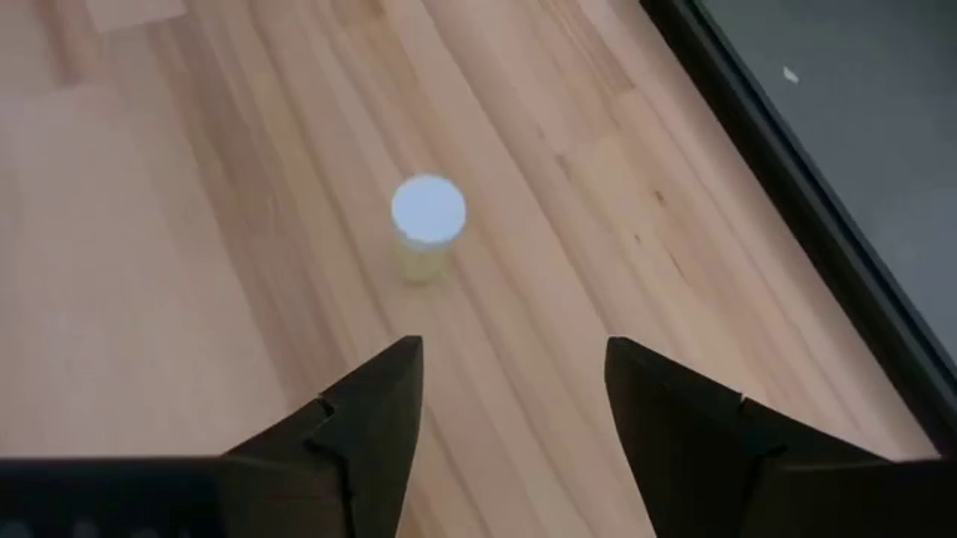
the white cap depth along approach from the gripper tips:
0.080 metres
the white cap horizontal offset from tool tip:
Left 0.029 metres
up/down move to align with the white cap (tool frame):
Up 0.018 metres
